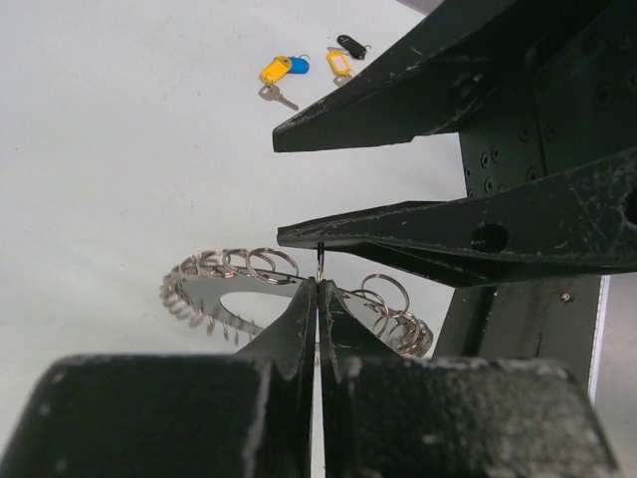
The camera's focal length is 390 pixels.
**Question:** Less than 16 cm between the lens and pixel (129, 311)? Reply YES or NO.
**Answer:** NO

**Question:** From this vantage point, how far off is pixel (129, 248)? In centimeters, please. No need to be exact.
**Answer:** 37 cm

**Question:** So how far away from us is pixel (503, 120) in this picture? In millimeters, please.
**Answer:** 142 mm

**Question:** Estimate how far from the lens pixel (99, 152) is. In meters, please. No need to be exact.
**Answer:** 0.41 m

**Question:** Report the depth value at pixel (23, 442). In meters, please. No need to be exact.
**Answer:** 0.03 m

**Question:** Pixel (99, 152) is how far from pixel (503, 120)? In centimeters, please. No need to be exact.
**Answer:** 40 cm

